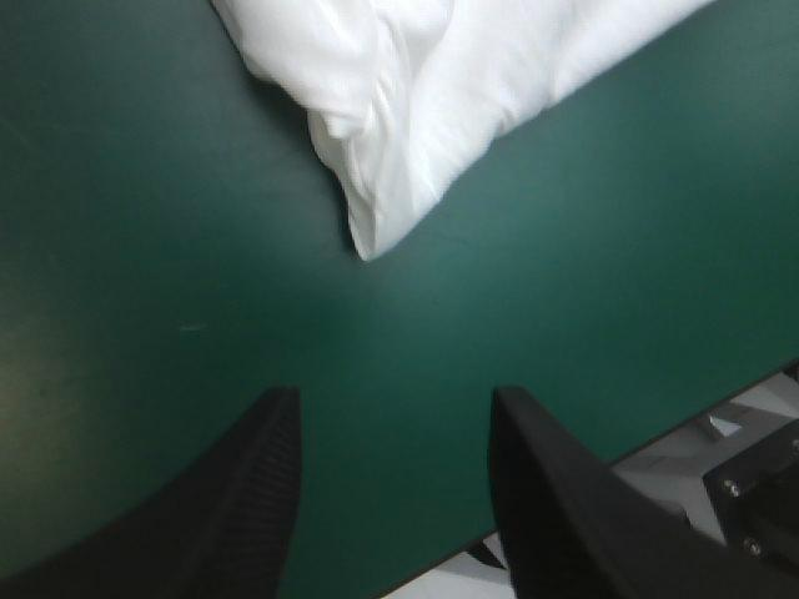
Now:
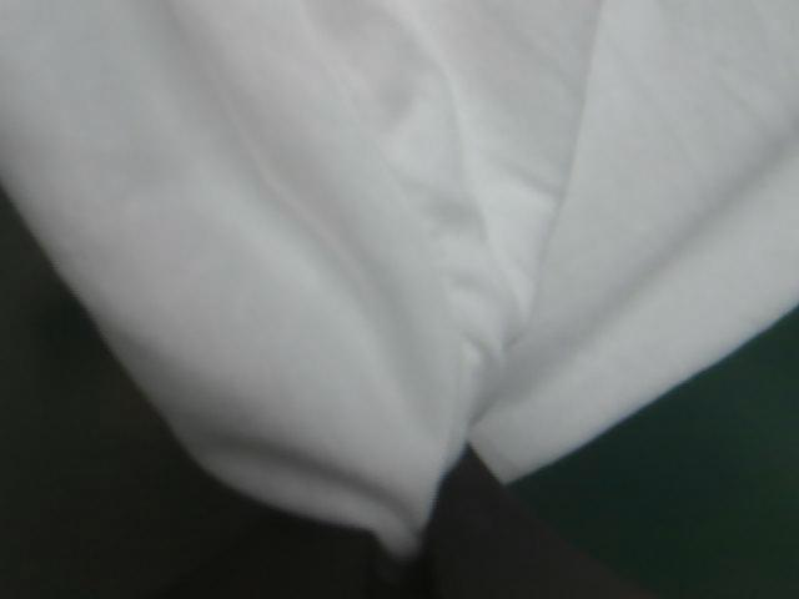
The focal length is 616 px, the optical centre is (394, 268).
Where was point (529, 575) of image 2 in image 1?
on the gripper
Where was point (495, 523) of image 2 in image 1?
on the gripper
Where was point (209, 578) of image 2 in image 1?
on the gripper
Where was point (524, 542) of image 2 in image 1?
on the gripper
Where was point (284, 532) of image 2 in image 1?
on the gripper
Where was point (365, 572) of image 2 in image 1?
on the gripper
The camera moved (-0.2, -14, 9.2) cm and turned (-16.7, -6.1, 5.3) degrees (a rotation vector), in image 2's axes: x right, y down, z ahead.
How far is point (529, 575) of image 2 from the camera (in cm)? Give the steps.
Same point in image 1: it moves with the camera, so can't triangulate
Depth by eye ≈ 6.2 cm
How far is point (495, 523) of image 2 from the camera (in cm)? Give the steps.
Same point in image 1: it moves with the camera, so can't triangulate
Depth by eye ≈ 7.3 cm
